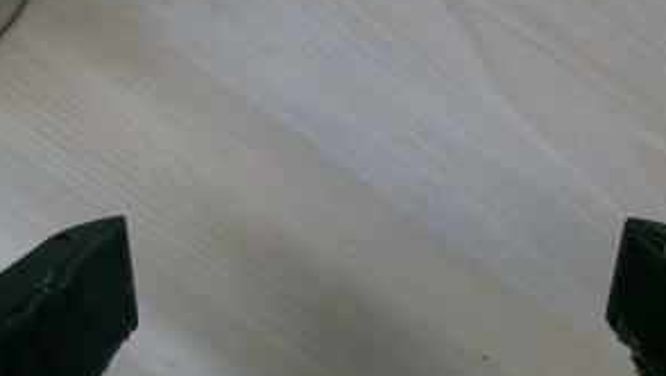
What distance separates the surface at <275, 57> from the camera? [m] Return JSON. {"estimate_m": 0.160}
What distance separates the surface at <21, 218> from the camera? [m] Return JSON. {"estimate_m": 0.142}
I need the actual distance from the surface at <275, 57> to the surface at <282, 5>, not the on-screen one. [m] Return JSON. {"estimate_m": 0.018}
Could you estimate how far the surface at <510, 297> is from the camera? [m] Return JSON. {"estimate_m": 0.157}
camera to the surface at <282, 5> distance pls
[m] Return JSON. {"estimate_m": 0.164}
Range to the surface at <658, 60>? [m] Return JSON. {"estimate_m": 0.178}
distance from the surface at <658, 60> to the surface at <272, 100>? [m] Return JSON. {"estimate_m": 0.138}
